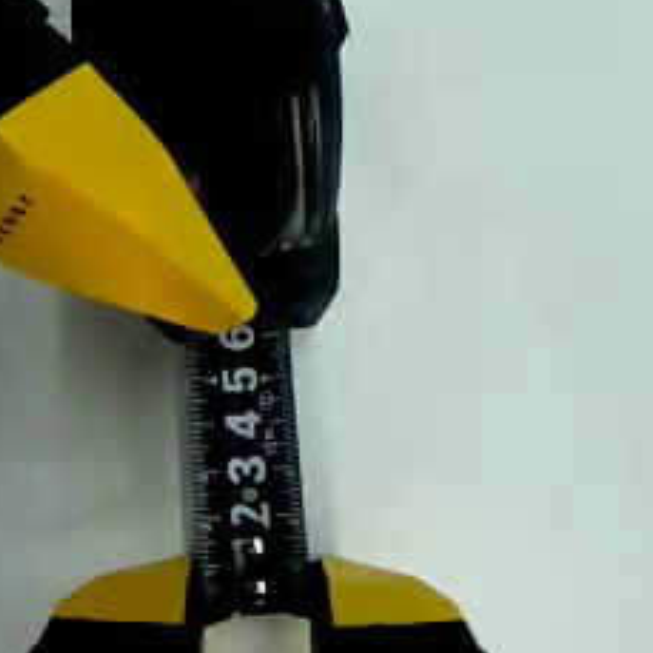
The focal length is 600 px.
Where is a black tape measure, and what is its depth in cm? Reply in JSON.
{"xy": [249, 557], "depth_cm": 11.3}
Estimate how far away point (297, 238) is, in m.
0.106
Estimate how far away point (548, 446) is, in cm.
13.4
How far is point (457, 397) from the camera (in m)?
0.140
